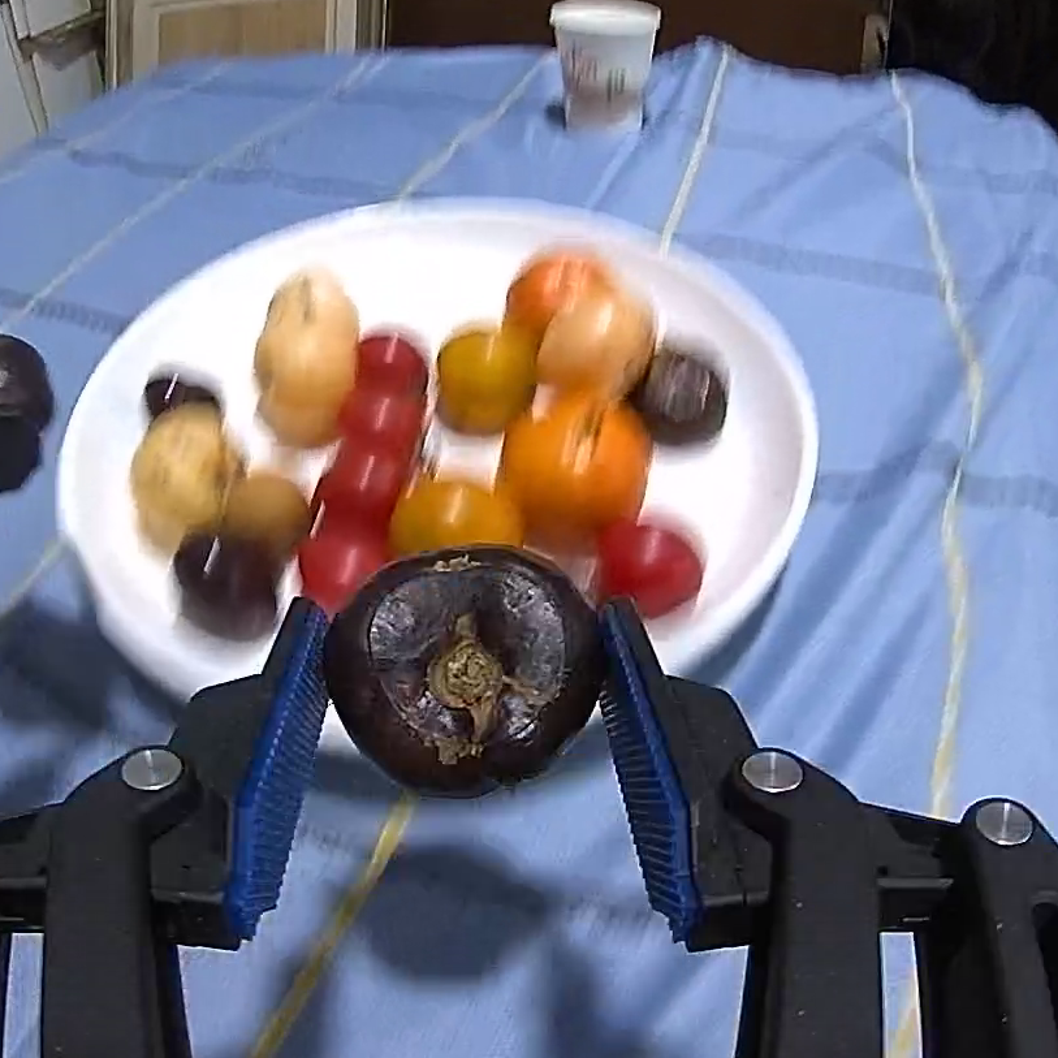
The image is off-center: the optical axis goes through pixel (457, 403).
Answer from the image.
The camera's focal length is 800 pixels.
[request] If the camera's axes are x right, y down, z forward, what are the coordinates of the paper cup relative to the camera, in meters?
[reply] (0.088, -0.244, 0.471)
